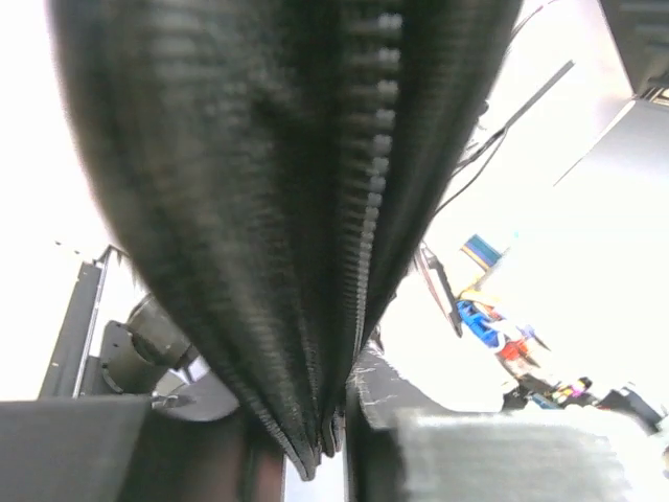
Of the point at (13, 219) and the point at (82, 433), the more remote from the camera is the point at (13, 219).
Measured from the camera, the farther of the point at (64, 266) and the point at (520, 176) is the point at (520, 176).
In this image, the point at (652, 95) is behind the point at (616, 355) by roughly 1.6 feet.
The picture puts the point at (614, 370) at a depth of 7.2 feet.
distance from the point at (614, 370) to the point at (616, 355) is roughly 0.3 feet
